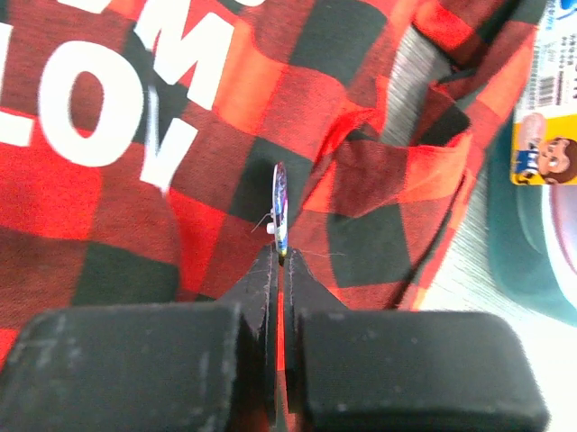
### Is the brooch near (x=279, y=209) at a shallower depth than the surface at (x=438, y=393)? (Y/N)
N

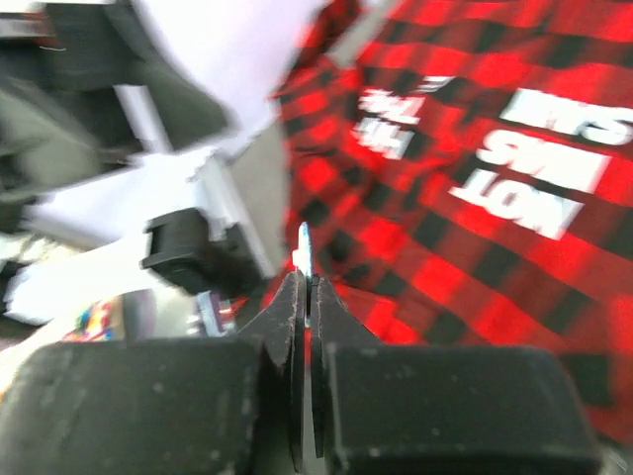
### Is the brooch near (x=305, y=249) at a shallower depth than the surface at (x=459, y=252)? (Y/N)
Y

